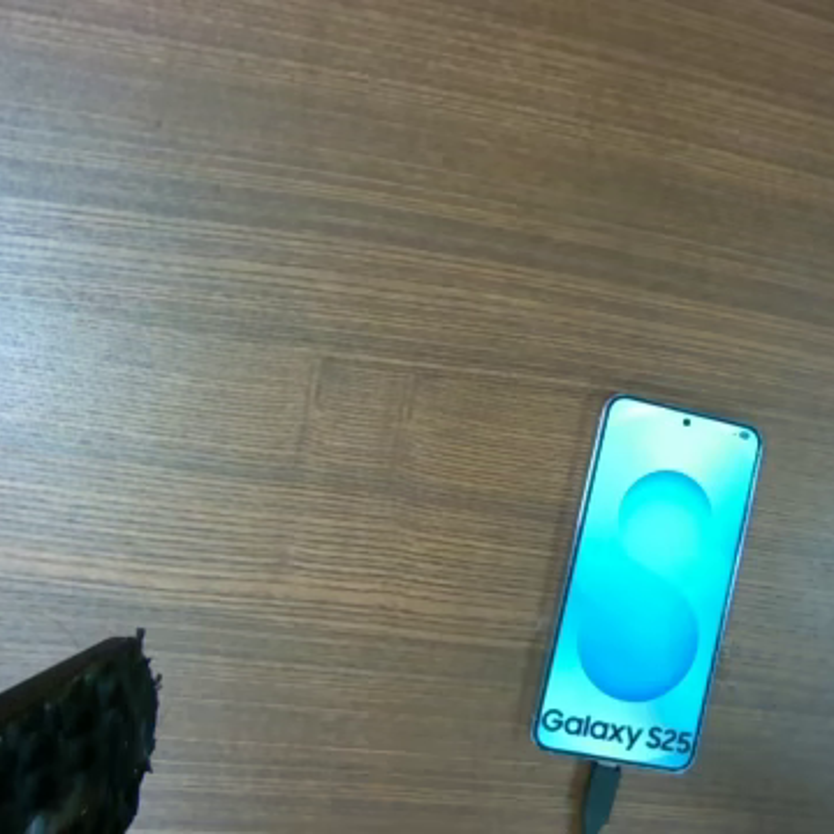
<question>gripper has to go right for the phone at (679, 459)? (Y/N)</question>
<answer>Y</answer>
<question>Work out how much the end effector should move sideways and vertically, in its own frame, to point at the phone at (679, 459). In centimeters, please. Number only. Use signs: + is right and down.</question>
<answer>6.7, 7.9</answer>
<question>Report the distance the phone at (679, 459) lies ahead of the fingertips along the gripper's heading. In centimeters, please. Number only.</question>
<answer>20.1</answer>
